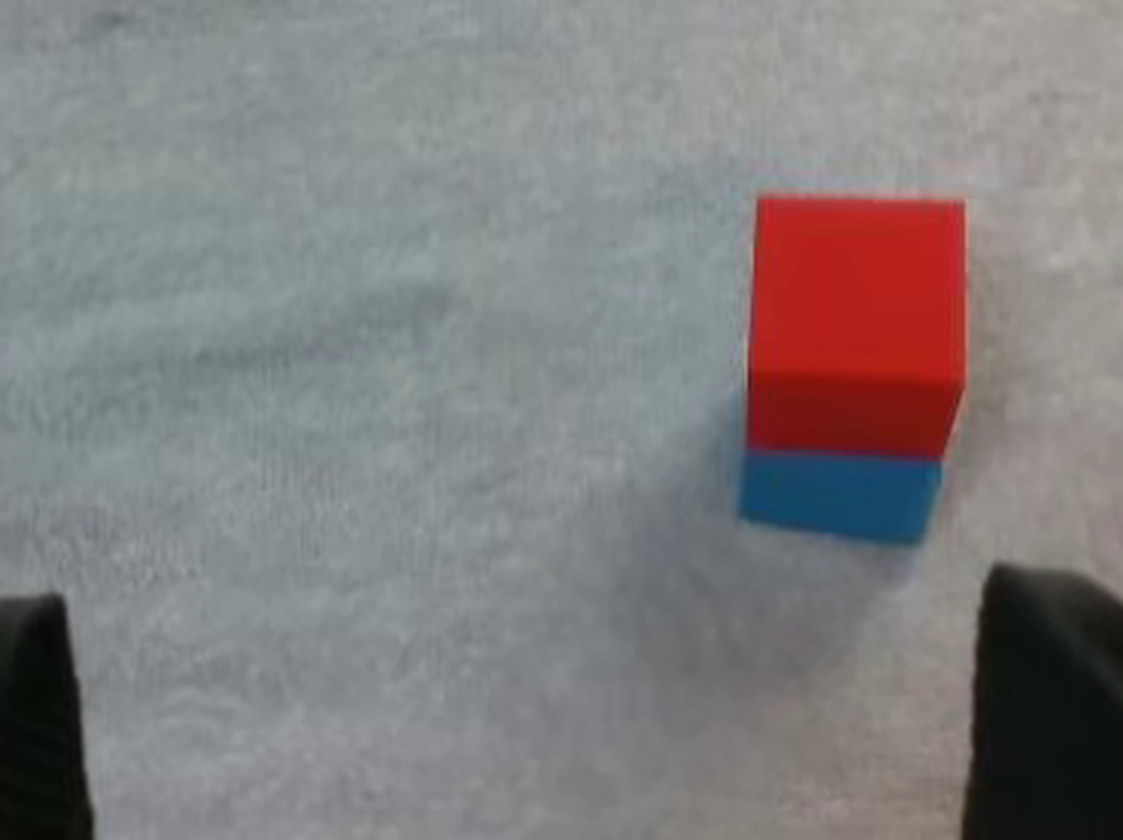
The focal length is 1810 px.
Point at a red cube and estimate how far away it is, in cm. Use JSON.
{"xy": [859, 323], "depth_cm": 33.9}
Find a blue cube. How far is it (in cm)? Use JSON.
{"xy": [841, 495], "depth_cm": 38.2}
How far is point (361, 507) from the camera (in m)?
0.417
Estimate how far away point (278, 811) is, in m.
0.389
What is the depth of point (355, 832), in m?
0.385
